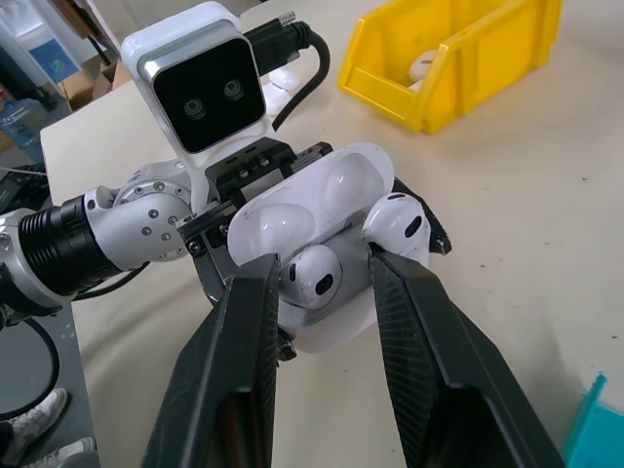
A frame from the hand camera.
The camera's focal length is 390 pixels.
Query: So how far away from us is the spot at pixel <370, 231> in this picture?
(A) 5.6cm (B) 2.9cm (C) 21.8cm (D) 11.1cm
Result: D
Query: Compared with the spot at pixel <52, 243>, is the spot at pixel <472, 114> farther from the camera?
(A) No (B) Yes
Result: B
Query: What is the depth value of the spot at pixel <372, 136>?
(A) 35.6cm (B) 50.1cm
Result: A
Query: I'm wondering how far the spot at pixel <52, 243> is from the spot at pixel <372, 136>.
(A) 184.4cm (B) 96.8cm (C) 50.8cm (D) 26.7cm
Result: D
